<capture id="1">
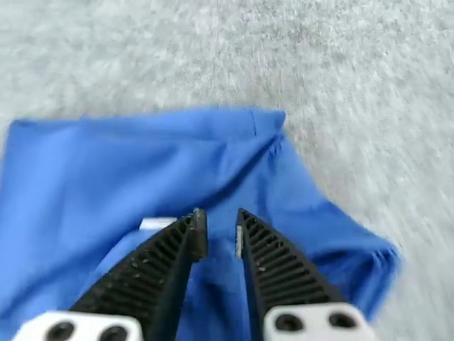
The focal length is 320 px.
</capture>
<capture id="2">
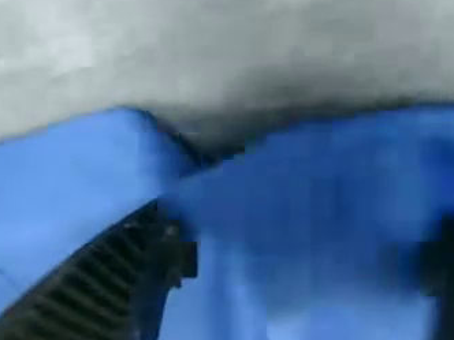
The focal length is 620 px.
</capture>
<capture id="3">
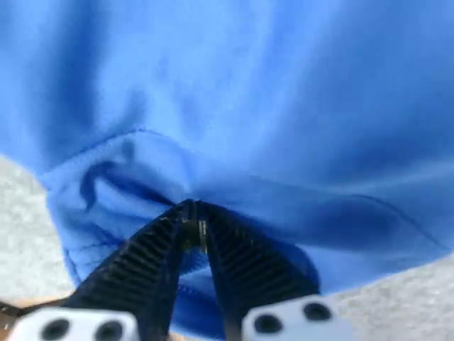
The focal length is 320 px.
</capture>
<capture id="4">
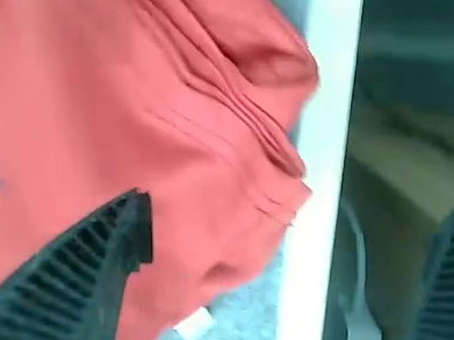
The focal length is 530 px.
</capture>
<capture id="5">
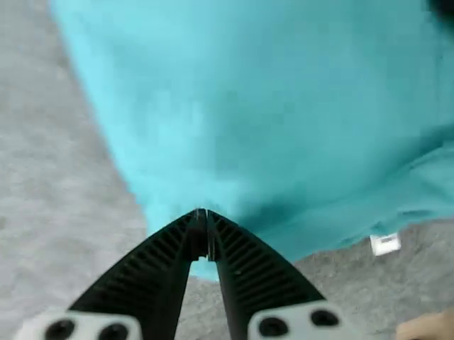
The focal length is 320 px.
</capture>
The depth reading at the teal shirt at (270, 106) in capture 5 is 15.4 centimeters.
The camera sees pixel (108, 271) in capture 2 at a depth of 10.7 centimeters.
